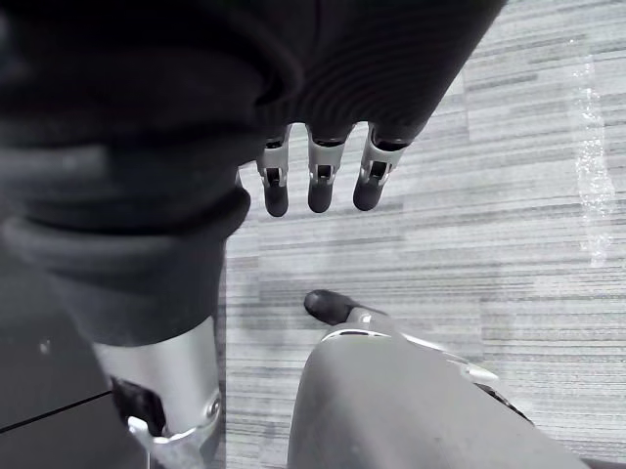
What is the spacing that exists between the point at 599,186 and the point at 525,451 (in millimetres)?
654

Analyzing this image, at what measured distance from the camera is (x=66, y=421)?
0.364 metres

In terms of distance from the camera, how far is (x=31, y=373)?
333 mm

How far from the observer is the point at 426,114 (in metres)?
0.087

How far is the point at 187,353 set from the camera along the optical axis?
0.068 m

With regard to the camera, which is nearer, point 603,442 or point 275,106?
point 275,106

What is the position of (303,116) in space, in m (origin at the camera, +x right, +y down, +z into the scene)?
(0.000, -0.030, 0.067)

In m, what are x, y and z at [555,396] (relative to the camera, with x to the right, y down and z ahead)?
(0.450, 0.269, 0.522)

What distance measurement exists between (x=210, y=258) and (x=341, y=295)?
0.589m

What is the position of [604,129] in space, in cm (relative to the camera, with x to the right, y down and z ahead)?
(55.6, -21.9, 53.1)

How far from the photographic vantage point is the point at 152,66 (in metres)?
0.033

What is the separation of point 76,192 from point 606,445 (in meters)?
0.812

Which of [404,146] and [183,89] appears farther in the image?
[404,146]

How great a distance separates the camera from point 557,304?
533 millimetres

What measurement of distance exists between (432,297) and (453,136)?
330 millimetres

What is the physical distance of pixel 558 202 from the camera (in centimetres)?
54.3

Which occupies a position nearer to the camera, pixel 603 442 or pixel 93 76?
pixel 93 76

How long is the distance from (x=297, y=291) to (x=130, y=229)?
0.624 metres

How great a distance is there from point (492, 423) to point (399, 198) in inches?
21.44

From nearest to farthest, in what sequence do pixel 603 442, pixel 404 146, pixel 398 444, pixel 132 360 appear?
pixel 132 360 → pixel 398 444 → pixel 404 146 → pixel 603 442

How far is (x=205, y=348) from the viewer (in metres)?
0.074

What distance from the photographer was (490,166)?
576mm

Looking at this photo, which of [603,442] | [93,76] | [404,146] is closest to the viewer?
[93,76]
